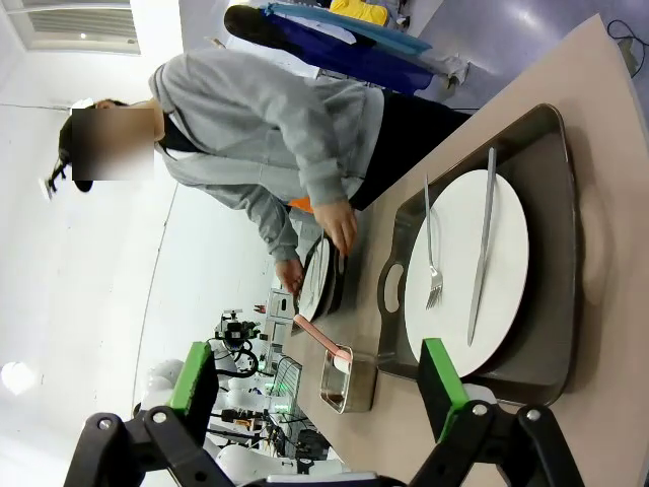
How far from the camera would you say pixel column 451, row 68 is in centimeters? 177 cm.
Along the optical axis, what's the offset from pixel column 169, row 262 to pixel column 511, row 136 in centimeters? -412 cm.
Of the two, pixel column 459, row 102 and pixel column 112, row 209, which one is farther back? Pixel column 112, row 209.
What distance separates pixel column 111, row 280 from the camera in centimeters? 423 cm.
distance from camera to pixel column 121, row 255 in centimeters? 429 cm.
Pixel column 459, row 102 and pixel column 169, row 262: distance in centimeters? 394 cm.
